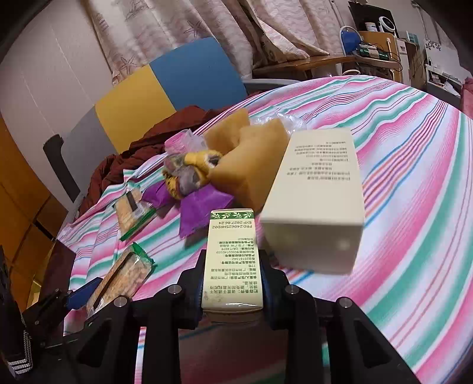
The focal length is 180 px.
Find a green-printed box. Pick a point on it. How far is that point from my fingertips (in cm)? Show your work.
Where the fingertips would meet: at (233, 256), depth ~ 12.9 cm
Green-printed box: at (232, 263), depth ~ 9.6 cm
Ahead = object depth - fingertip depth = 9.6 - 12.9 = -3.3 cm
Right of the fingertips ~ -0.1 cm
Down from the fingertips ~ -0.6 cm
Distance = sqrt(ahead**2 + right**2 + down**2) = sqrt((-3.3)**2 + (-0.1)**2 + (-0.6)**2) = 3.4 cm
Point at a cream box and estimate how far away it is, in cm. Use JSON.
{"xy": [318, 198], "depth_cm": 8.1}
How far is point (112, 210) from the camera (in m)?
0.306
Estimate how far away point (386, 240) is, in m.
0.092
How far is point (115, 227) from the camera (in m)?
0.248
